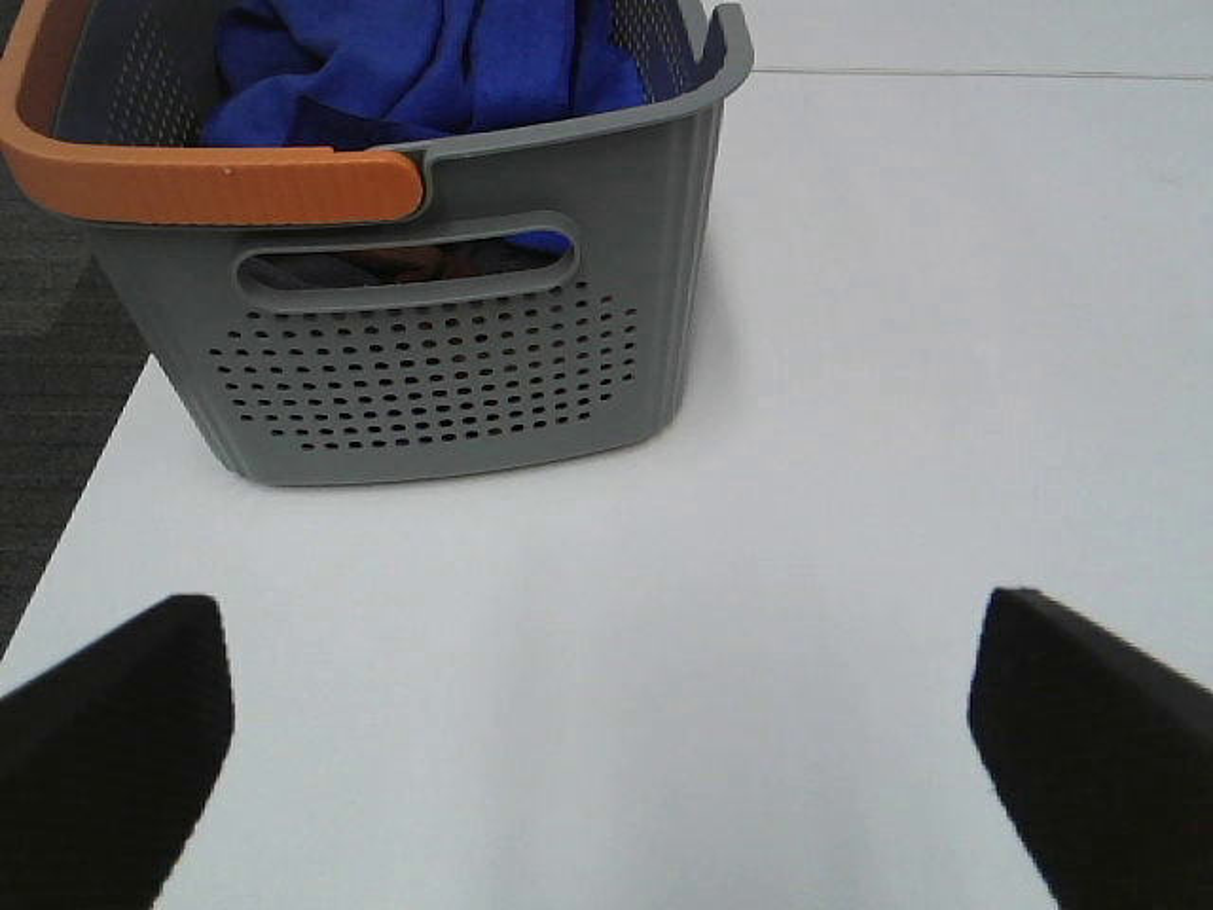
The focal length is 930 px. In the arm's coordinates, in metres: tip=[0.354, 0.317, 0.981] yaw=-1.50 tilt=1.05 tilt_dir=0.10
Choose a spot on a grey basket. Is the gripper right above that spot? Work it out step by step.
Grey basket: pixel (453, 382)
Where the gripper would land: below the image
Gap right in the image: about -0.066 m
Gap up in the image: about 0.204 m
Image right, in the arm's axes = (cos(yaw), sin(yaw)) = (cos(-1.50), sin(-1.50)) = (0.071, -0.997)
Image up, in the arm's axes = (-sin(yaw), cos(yaw)) = (0.997, 0.071)
Move = gap right * image right + gap up * image up = -0.066 * (0.071, -0.997) + 0.204 * (0.997, 0.071) = (0.199, 0.080) m
Goal = tip + move = (0.354, 0.317) + (0.199, 0.080) = (0.553, 0.397) m
Distance to move = sqrt(0.199^2 + 0.080^2) = 0.214 m
Lined up (within 0.02 m)? 0.214 >= 0.02, so no
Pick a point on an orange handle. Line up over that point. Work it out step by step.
Orange handle: pixel (209, 179)
Where the gripper would land: below the image
Gap right in the image: about -0.122 m
Gap up in the image: about 0.188 m
Image right, in the arm's axes = (cos(yaw), sin(yaw)) = (cos(-1.50), sin(-1.50)) = (0.071, -0.997)
Image up, in the arm's axes = (-sin(yaw), cos(yaw)) = (0.997, 0.071)
Move = gap right * image right + gap up * image up = -0.122 * (0.071, -0.997) + 0.188 * (0.997, 0.071) = (0.179, 0.135) m
Goal = tip + move = (0.354, 0.317) + (0.179, 0.135) = (0.533, 0.452) m
Distance to move = sqrt(0.179^2 + 0.135^2) = 0.224 m
Lined up to begin with (within 0.02 m)? 0.224 >= 0.02, so no
